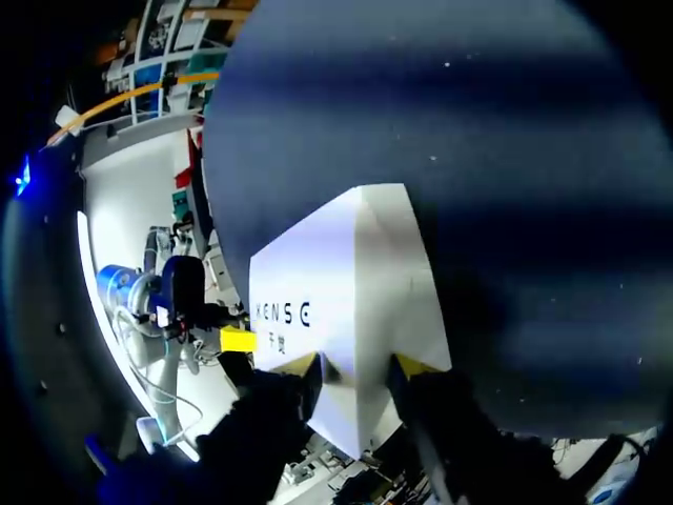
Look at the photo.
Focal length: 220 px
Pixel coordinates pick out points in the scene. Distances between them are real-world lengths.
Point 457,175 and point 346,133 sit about 9.4 cm from each other.
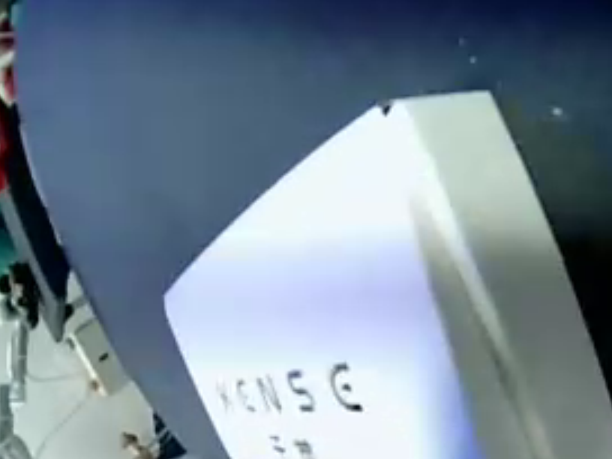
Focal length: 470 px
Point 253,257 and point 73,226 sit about 52.7 cm from each other.
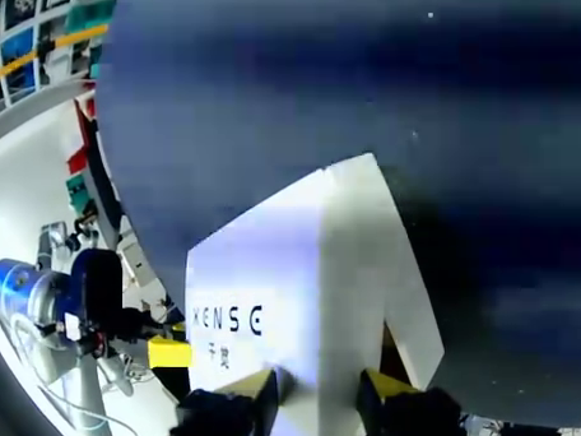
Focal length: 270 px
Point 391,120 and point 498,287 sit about 10.4 cm from each other.
